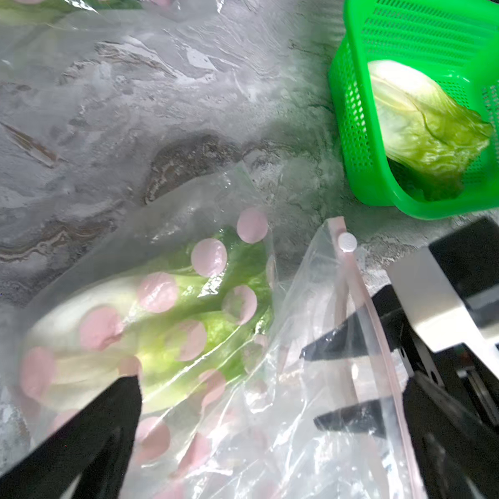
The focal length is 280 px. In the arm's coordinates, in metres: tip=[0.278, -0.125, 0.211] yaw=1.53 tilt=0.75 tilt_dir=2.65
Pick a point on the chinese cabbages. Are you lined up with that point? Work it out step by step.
Chinese cabbages: pixel (149, 332)
Where the gripper would land, going straight down: (209, 336)
Gap right in the picture ≈ -0.044 m
Gap up in the picture ≈ 0.005 m
Picture right, in the arm's axes = (cos(yaw), sin(yaw)) = (cos(1.53), sin(1.53)) = (0.041, 0.999)
Picture up, in the arm's axes = (-sin(yaw), cos(yaw)) = (-0.999, 0.041)
Move = gap right × picture right + gap up × picture up = -0.044 × (0.041, 0.999) + 0.005 × (-0.999, 0.041) = (-0.007, -0.044) m
New position = tip + move = (0.278, -0.125) + (-0.007, -0.044) = (0.271, -0.169) m
Distance to move = √((-0.007)² + (-0.044)²) = 0.045 m
Lined up (within 0.02 m)? 0.045 ≥ 0.02, so no
